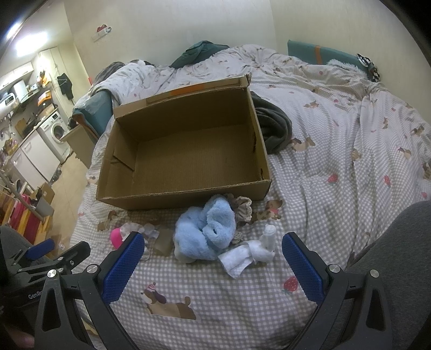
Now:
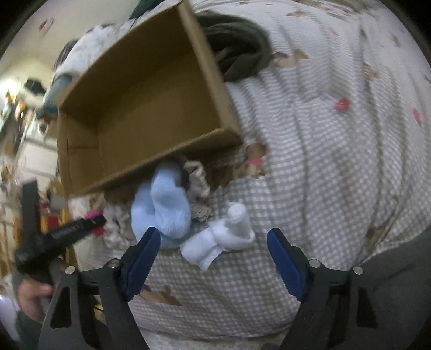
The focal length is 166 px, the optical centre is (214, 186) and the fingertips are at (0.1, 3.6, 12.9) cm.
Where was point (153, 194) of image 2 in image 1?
[212, 212]
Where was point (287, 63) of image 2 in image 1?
[300, 147]
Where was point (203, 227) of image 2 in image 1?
[237, 245]
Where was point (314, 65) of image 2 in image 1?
[318, 151]
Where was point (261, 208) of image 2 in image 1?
[277, 238]
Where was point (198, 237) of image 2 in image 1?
[235, 250]
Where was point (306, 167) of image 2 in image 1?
[307, 216]
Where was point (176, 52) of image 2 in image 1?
[225, 121]
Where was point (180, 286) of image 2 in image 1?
[202, 297]
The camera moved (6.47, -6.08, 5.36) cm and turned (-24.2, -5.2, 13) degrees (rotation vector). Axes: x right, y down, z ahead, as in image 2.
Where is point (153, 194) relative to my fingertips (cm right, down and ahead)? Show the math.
In image 1: (212, 212)
Lens distortion: small
With the camera's turn undone = (212, 212) rotated by (24.2, 5.2, -13) degrees = (225, 139)
Parallax in x = 225 - 153 = 72 px
Pixels from centre = 225 - 214 = 11 px
Depth = (focal length · move right - pixels from centre · move ahead) / parallax = (166 · 6.47 - 11 · 5.36) / 72 = (1074.02 - 58.96) / 72 = 1015.06 / 72 = 14.1 cm
Right of the camera ≈ -5.3 cm
Down from the camera ≈ 0.7 cm
From the fingertips = (right, down, depth) - fingertips = (-5.3, 0.7, 14.1) - (0.1, 3.6, 12.9) = (-5.4, -2.9, 1.2) cm
Would closing now pinch that exact spot? no
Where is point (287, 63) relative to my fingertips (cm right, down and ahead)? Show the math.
In image 1: (300, 147)
Lens distortion: too large to triangulate
Depth ≈ 18.0 cm
Right of the camera ≈ 11.0 cm
Down from the camera ≈ -18.6 cm
From the fingertips = (right, down, depth) - fingertips = (11.0, -18.6, 18.0) - (0.1, 3.6, 12.9) = (10.9, -22.2, 5.1) cm
Would closing now pinch that exact spot? no
